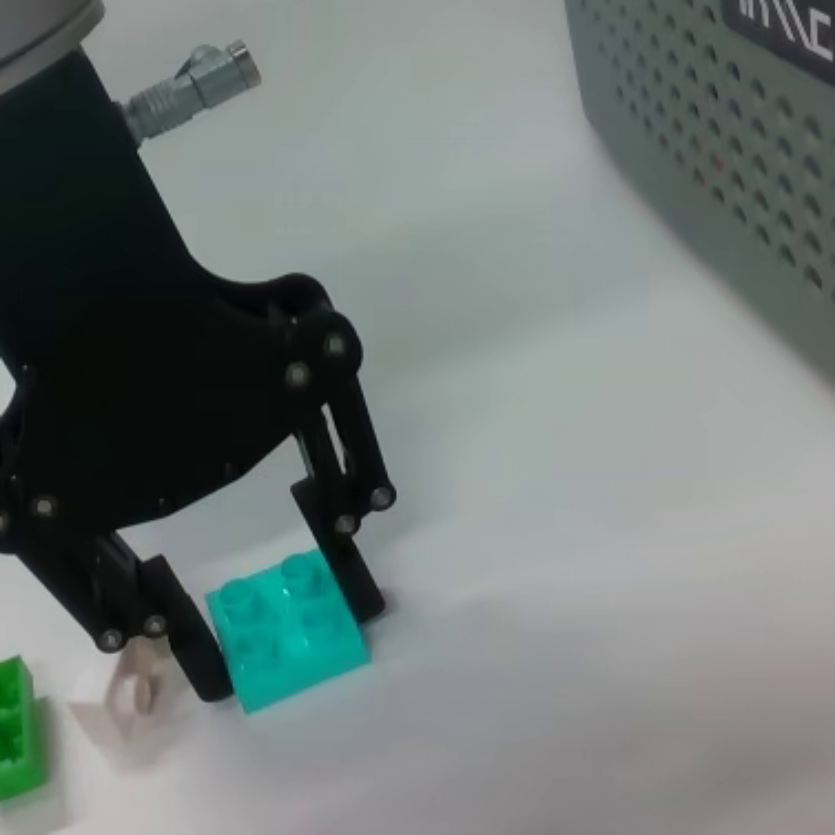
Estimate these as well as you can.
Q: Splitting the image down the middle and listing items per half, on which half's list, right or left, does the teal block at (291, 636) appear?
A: left
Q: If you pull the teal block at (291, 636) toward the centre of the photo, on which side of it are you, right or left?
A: right
